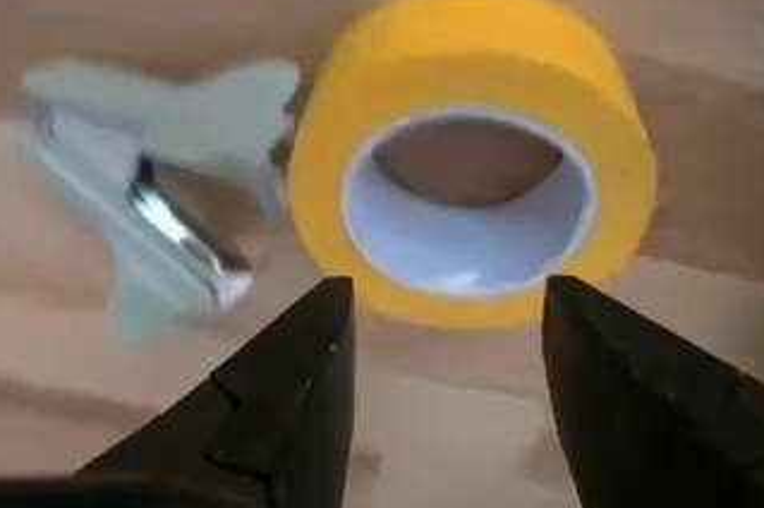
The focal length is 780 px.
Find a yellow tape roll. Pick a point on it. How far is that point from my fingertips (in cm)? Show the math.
Where the fingertips would meet: pixel (459, 304), depth ≈ 10.9 cm
Yellow tape roll: pixel (463, 51), depth ≈ 11.8 cm
Ahead = object depth − fingertip depth = 11.8 − 10.9 = 0.9 cm
Right of the fingertips ≈ 0.2 cm
Down from the fingertips ≈ -3.7 cm
Straight-line distance = √(ahead² + right² + down²) = √(0.9² + 0.2² + (-3.7)²) = 3.8 cm
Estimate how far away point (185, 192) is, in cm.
17.3
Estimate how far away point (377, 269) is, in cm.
14.6
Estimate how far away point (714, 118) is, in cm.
14.8
